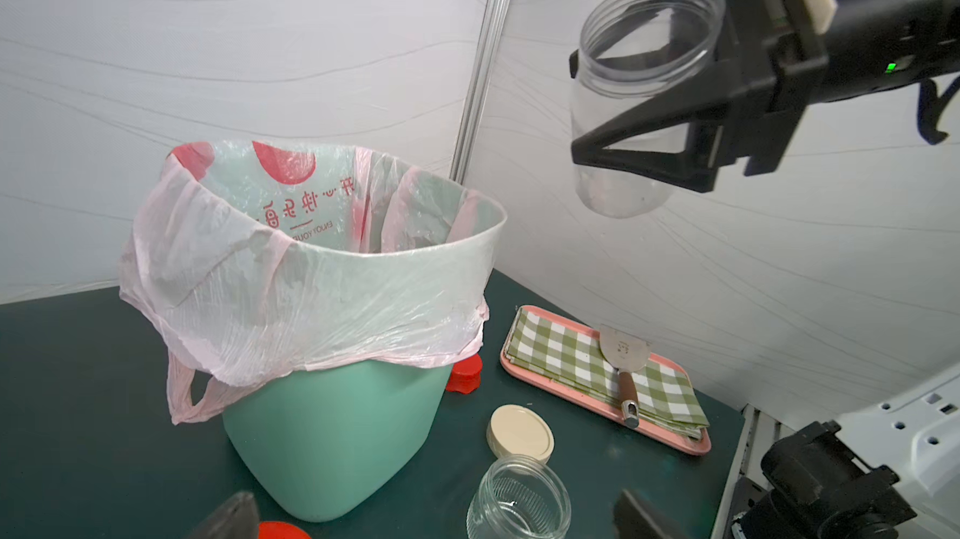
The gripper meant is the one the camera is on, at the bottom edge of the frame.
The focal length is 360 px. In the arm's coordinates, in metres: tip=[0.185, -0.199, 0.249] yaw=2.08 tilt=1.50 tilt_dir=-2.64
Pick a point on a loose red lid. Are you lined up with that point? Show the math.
Loose red lid: at (464, 373)
Spot straight below the gripper: below the image
Offset right in the image ≈ 0.082 m
Offset up in the image ≈ 0.315 m
Image right, in the arm's axes = (cos(yaw), sin(yaw)) = (cos(2.08), sin(2.08)) = (-0.487, 0.873)
Image up, in the arm's axes = (-sin(yaw), cos(yaw)) = (-0.873, -0.487)
Move = offset right * image right + offset up * image up = 0.082 * (-0.487, 0.873) + 0.315 * (-0.873, -0.487) = (-0.315, -0.082) m
Goal = tip + move = (0.185, -0.199) + (-0.315, -0.082) = (-0.130, -0.281) m
Distance to move = sqrt((-0.315)^2 + (-0.082)^2) = 0.325 m
Lined up (within 0.02 m)? 0.325 >= 0.02, so no
